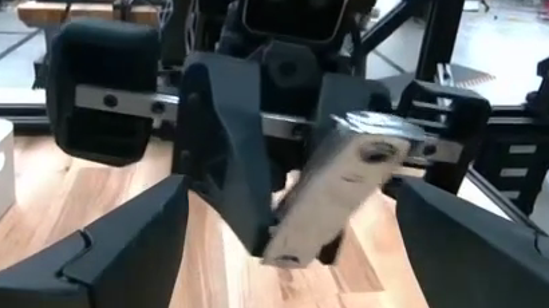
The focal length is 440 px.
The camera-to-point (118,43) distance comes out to 16.7 cm.
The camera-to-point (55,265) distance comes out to 6.3 cm.
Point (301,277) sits 38.3 cm from the camera.
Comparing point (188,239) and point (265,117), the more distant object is point (188,239).
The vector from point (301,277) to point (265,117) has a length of 23.3 cm.
